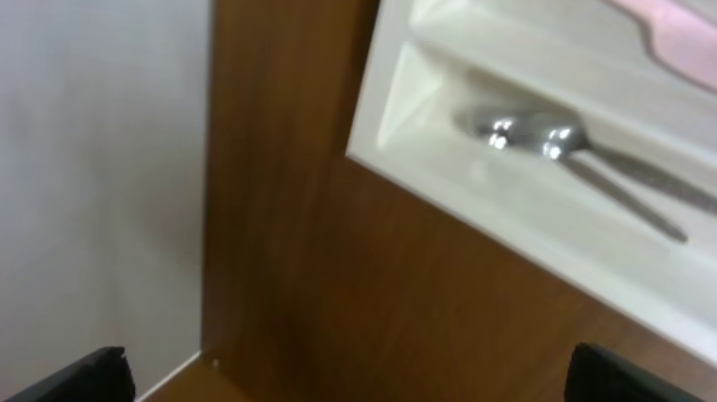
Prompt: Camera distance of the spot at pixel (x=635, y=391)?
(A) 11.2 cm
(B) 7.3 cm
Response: (B)

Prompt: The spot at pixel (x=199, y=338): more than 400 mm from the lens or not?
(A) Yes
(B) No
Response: (A)

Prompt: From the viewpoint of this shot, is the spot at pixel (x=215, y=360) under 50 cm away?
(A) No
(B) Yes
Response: (A)

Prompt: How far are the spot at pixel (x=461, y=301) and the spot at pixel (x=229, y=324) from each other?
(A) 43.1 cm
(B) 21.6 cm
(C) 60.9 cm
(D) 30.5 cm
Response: (A)

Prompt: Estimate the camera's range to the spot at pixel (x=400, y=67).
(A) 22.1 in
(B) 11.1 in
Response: (B)

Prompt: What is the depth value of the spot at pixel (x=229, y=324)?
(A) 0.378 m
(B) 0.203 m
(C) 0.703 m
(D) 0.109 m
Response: (C)

